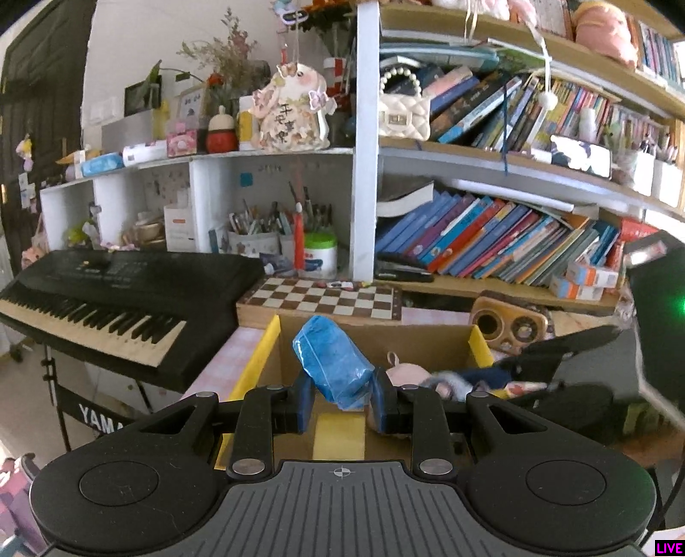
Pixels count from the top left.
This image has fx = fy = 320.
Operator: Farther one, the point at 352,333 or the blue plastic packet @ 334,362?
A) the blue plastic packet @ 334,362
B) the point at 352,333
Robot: B
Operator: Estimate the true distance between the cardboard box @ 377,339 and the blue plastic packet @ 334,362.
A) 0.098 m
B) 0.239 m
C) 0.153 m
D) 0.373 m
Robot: B
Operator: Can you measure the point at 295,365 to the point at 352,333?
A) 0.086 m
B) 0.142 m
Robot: A
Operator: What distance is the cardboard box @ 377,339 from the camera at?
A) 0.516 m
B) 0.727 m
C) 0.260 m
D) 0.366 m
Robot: D
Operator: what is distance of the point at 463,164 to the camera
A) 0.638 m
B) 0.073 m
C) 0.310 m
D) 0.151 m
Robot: A
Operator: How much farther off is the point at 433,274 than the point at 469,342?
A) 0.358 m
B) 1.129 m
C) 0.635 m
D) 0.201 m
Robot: A
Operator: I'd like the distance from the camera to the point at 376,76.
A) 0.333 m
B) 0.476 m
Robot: B
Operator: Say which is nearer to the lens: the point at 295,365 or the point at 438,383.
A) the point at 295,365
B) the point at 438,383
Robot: B
